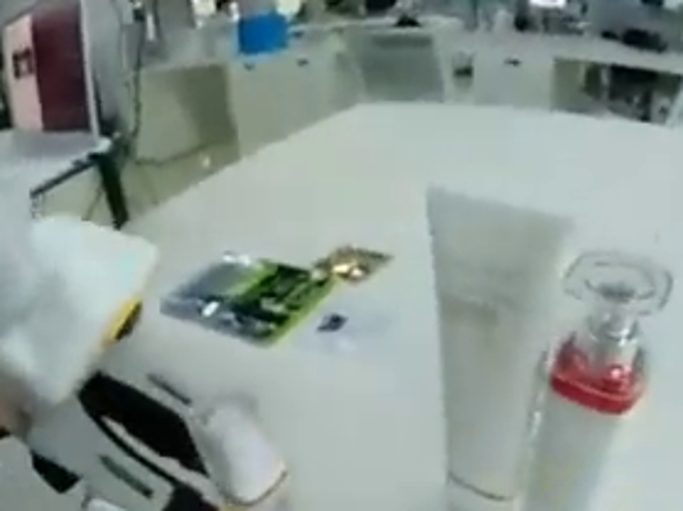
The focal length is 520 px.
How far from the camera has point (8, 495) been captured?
30.9 cm

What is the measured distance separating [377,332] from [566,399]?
10.37 inches

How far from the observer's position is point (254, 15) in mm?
3022

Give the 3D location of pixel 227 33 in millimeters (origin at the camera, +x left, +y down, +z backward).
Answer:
(780, -1492, -3207)

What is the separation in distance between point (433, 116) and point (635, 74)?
2.568m

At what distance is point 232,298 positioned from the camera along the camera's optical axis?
518mm

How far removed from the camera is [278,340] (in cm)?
44.7

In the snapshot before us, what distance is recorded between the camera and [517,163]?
2.567ft

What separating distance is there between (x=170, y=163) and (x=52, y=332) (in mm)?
3712

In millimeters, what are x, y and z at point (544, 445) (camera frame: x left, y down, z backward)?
(-85, 80, -197)

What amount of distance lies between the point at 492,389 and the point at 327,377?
204 millimetres

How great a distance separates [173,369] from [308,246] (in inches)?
9.10

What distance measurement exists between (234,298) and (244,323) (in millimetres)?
47

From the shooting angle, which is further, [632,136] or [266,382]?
[632,136]

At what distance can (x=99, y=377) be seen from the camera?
0.224 m

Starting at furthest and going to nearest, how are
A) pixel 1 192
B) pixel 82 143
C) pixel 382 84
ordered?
pixel 382 84 → pixel 82 143 → pixel 1 192

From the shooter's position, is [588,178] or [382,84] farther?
[382,84]

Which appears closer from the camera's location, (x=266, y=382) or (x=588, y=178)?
(x=266, y=382)

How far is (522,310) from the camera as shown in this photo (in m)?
0.188

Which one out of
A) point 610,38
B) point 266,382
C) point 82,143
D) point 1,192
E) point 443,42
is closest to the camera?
point 1,192

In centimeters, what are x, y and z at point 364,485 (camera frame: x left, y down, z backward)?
(-1.3, 14.1, -29.8)

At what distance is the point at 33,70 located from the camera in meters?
0.724

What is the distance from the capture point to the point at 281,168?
0.882 meters
